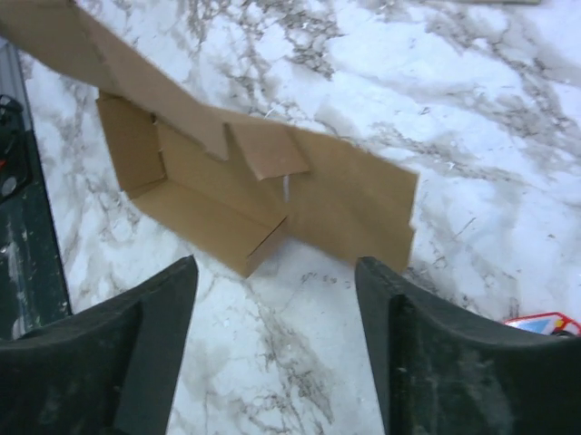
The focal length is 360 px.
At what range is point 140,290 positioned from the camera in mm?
104

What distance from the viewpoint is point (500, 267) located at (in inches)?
9.87

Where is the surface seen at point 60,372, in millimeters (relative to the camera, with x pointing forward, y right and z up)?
(60, -40, -26)

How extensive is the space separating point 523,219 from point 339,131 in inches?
6.68

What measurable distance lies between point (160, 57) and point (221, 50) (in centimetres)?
10.6

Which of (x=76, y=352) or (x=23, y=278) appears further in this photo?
(x=23, y=278)

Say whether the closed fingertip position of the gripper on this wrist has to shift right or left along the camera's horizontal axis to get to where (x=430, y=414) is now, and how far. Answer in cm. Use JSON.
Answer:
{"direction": "right", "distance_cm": 3.7}

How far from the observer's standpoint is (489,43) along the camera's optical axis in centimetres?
30.9

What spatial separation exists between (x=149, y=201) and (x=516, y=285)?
0.317 meters

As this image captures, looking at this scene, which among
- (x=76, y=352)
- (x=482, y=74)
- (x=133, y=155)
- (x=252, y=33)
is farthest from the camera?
(x=252, y=33)

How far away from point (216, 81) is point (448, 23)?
0.258 metres

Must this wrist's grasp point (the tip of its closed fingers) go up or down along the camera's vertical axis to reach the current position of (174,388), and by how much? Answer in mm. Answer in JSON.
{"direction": "down", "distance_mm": 39}

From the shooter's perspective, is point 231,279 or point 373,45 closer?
point 231,279

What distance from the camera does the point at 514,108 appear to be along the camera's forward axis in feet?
0.929

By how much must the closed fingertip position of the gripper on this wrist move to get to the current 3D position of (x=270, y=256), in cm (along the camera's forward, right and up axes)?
(17.4, -1.2, -1.6)

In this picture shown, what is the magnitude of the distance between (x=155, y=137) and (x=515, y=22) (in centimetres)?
34.1

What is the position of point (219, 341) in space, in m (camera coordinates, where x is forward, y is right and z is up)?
(0.315, -0.065, -0.108)

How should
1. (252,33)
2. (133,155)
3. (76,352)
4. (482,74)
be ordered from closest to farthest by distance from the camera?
1. (76,352)
2. (482,74)
3. (133,155)
4. (252,33)

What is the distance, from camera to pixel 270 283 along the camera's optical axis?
31.5cm

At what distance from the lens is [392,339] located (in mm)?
102

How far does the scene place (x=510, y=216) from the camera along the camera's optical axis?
0.849 feet

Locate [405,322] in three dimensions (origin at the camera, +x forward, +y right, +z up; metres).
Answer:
(0.092, 0.029, -0.027)

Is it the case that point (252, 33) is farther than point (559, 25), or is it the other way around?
point (252, 33)

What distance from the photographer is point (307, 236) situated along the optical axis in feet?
0.948

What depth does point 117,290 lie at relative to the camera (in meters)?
0.380

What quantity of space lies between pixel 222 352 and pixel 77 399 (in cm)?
25.9

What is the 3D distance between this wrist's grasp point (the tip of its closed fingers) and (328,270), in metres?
0.156
